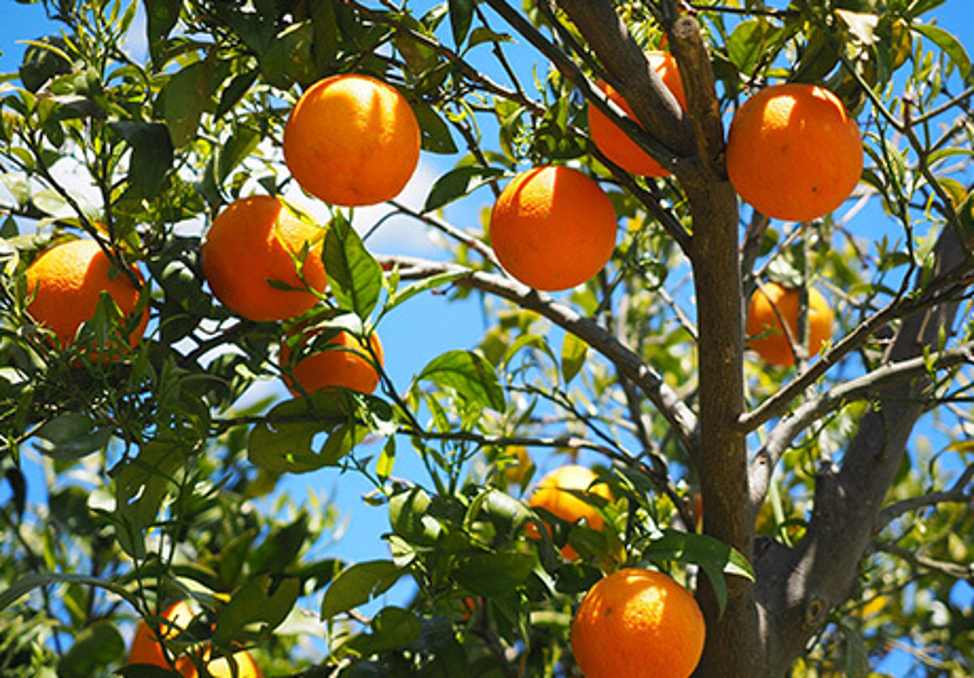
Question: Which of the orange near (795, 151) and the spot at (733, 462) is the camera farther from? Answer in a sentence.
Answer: Comparing the spot at (733, 462) and the orange near (795, 151), the more distant object is the spot at (733, 462).

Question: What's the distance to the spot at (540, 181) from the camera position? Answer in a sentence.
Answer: Relative to the camera, the spot at (540, 181) sits at a depth of 98.2 cm.

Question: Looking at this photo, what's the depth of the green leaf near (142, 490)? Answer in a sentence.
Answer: From where the picture was taken, the green leaf near (142, 490) is about 103.4 cm away.

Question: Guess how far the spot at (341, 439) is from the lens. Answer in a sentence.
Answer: The spot at (341, 439) appears at a camera distance of 99.4 cm.

